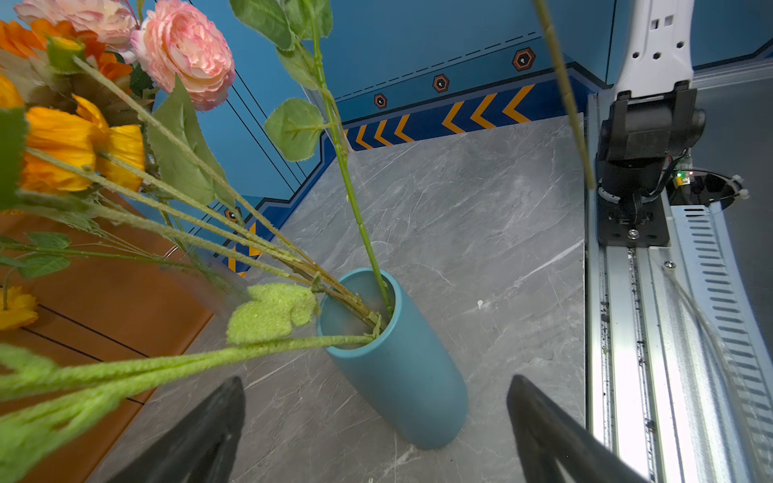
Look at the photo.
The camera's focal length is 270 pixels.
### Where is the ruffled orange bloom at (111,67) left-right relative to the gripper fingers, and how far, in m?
0.179 metres to the left

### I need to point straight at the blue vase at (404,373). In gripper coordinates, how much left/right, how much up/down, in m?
0.022 metres to the right, 0.088 metres down

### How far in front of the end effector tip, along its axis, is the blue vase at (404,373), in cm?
7.6 centimetres

